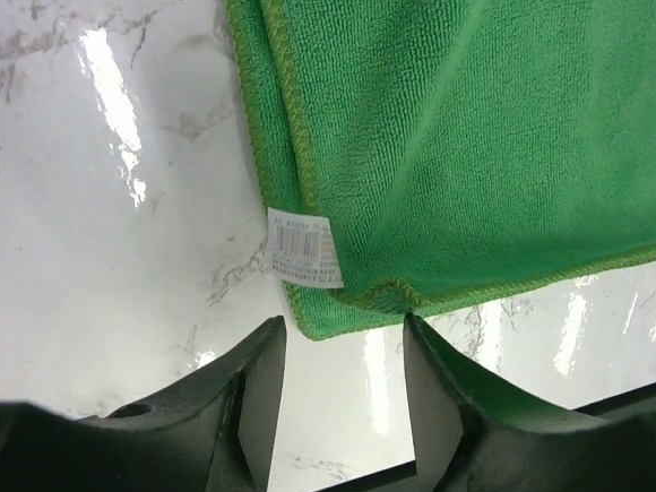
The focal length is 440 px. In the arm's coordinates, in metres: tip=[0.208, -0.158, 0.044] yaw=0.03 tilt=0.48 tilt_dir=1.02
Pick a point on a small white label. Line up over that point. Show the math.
Small white label: pixel (301, 244)
Where the gripper would land: (325, 292)
Error right in the picture ≈ -0.008 m
Error up in the picture ≈ 0.020 m
Picture right, in the arm's axes = (cos(yaw), sin(yaw)) = (cos(0.03), sin(0.03)) = (1.000, 0.030)
Picture up, in the arm's axes = (-sin(yaw), cos(yaw)) = (-0.030, 1.000)
Move = error right × picture right + error up × picture up = -0.008 × (1.000, 0.030) + 0.020 × (-0.030, 1.000) = (-0.009, 0.020) m
Goal = tip + move = (0.208, -0.158) + (-0.009, 0.020) = (0.199, -0.138) m
Length of the move = √((-0.009)² + 0.020²) = 0.022 m
Lined up before the move (within 0.02 m)? 0.022 ≥ 0.02, so no
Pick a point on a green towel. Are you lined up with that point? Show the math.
Green towel: pixel (490, 148)
Where the gripper would land: (325, 292)
Error right in the picture ≈ 0.067 m
Error up in the picture ≈ 0.049 m
Picture right, in the arm's axes = (cos(yaw), sin(yaw)) = (cos(0.03), sin(0.03)) = (1.000, 0.030)
Picture up, in the arm's axes = (-sin(yaw), cos(yaw)) = (-0.030, 1.000)
Move = error right × picture right + error up × picture up = 0.067 × (1.000, 0.030) + 0.049 × (-0.030, 1.000) = (0.066, 0.051) m
Goal = tip + move = (0.208, -0.158) + (0.066, 0.051) = (0.274, -0.107) m
Length of the move = √(0.066² + 0.051²) = 0.083 m
Lined up (within 0.02 m)? 0.083 ≥ 0.02, so no
